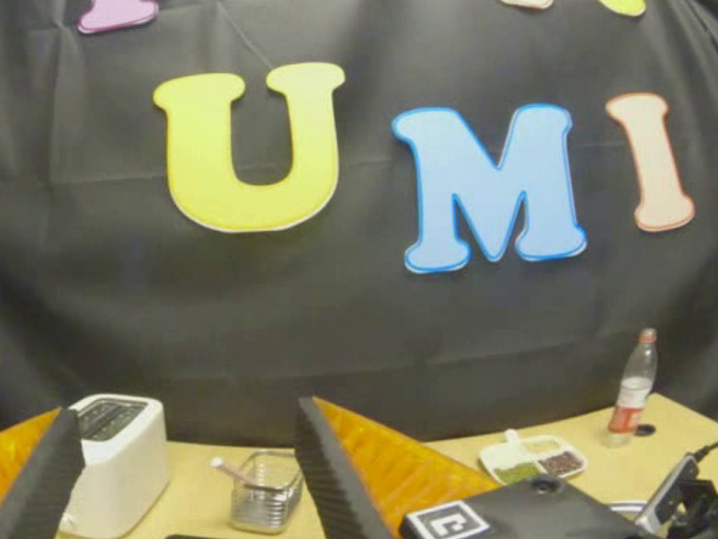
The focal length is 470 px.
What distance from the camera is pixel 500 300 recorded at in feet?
2.82

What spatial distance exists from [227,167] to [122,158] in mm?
208

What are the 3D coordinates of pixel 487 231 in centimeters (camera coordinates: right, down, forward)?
(25.1, -7.1, 85.3)

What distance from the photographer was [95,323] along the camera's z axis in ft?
2.47

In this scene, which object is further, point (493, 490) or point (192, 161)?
point (192, 161)

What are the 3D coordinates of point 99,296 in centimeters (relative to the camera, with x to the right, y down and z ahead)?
(-47.4, 6.7, 75.0)

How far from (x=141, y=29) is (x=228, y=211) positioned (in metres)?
0.50

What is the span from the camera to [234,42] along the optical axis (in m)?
0.78

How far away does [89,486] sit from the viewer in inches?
16.48

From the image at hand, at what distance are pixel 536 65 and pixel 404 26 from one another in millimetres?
310

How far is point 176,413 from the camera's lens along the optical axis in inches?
31.44

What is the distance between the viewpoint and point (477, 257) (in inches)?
33.57

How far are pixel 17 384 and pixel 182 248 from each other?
488 mm

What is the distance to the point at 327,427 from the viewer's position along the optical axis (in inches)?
5.47

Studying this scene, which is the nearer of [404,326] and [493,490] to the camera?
[493,490]

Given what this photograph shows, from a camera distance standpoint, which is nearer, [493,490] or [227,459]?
[493,490]

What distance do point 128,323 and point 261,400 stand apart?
11.88 inches

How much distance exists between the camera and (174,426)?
31.54 inches

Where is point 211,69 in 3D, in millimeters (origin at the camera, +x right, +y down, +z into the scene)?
(-263, -440, 773)

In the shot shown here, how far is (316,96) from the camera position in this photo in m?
0.79

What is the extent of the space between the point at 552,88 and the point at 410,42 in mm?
336
